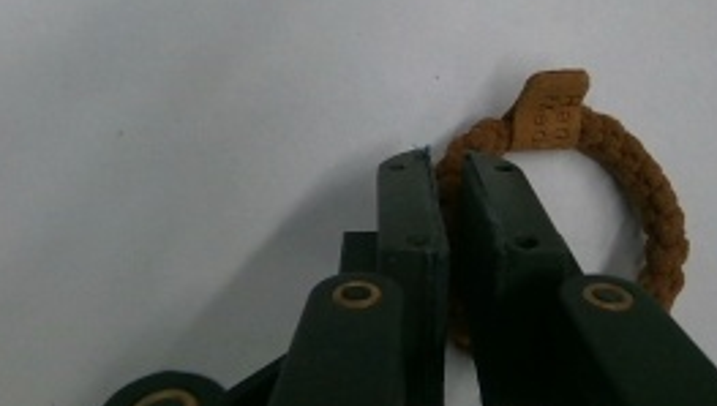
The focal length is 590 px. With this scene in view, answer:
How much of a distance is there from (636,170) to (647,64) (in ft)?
0.15

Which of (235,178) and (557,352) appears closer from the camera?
(557,352)

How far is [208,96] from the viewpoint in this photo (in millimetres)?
119

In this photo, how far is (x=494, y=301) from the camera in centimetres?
7.5

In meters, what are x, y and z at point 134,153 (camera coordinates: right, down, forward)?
(-0.043, -0.010, 0.116)

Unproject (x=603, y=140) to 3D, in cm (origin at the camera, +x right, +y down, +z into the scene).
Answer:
(4.3, -1.1, 10.1)

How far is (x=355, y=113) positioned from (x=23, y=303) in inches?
2.76

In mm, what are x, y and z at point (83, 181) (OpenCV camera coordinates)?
(-51, -4, 114)

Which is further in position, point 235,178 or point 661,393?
point 235,178

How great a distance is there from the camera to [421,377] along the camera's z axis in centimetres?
8.0

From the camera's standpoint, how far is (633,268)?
0.12m

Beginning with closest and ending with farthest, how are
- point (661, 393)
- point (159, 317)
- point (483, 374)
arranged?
point (661, 393) → point (483, 374) → point (159, 317)

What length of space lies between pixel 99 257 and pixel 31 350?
1.9 cm

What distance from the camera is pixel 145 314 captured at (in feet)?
0.36

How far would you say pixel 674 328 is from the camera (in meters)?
0.06

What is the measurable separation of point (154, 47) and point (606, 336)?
0.10 meters

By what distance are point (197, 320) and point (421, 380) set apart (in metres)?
0.05

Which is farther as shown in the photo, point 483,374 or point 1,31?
point 1,31

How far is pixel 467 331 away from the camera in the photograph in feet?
0.30

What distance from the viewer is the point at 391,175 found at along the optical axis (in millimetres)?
99

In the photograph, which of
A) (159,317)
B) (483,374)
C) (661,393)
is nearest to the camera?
(661,393)

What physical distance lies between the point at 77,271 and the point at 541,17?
10.8 cm

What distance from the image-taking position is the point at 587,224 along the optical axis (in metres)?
0.12
